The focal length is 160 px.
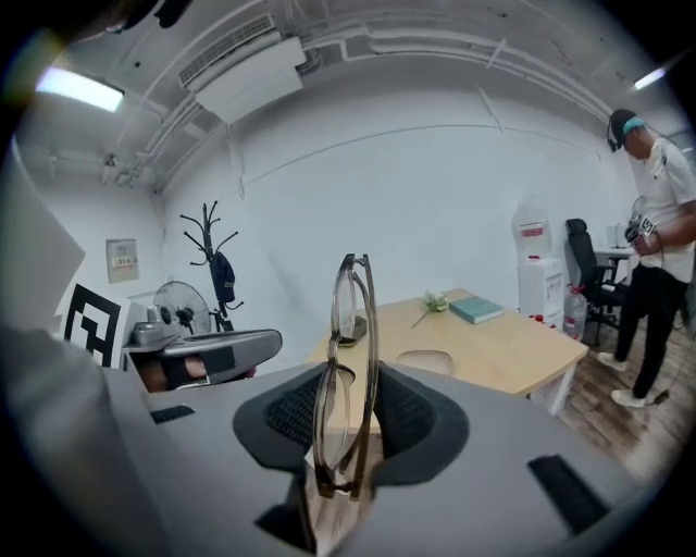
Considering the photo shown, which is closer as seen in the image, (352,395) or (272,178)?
(352,395)

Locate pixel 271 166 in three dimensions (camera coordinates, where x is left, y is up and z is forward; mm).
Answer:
(835, 1207, 1460)

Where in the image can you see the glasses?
[372,359]

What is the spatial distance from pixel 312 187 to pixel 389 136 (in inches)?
34.92

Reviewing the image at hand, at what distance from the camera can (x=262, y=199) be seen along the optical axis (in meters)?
1.516

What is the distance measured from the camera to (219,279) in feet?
2.902

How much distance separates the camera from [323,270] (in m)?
1.489

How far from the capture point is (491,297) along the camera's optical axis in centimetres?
124.8

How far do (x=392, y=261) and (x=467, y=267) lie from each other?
0.677 meters

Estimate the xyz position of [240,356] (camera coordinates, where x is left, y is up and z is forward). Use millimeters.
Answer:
(95, -67, 122)

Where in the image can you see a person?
(657, 251)

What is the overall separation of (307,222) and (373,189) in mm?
668

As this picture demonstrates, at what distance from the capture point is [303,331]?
5.264 ft

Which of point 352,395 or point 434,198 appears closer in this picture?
point 352,395

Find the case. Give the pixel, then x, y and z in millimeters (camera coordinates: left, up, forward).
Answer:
(425, 362), at (-257, -280, 495)

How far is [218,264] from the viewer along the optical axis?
0.889 metres

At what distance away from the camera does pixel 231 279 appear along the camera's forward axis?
0.943 metres

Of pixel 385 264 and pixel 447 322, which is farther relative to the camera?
pixel 385 264

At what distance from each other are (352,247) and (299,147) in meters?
1.211

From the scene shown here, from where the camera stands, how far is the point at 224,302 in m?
0.943
